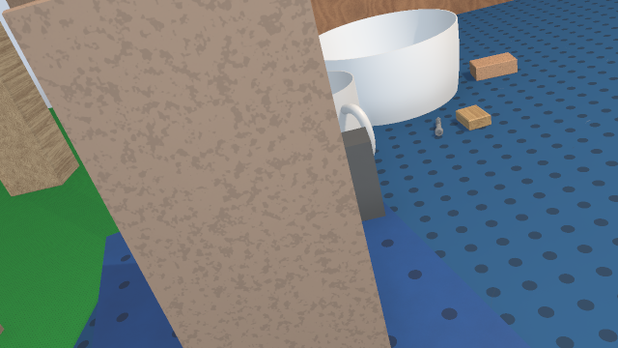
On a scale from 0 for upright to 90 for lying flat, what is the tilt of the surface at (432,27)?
2 deg
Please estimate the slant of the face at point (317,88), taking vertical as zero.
0 deg
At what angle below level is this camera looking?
28 deg
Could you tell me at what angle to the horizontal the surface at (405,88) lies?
85 deg
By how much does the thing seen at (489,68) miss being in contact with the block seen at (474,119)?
0.11m
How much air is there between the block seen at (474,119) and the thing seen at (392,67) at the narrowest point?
0.04m
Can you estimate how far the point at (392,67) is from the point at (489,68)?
0.17m
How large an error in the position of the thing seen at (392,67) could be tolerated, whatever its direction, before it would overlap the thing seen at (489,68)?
0.02m
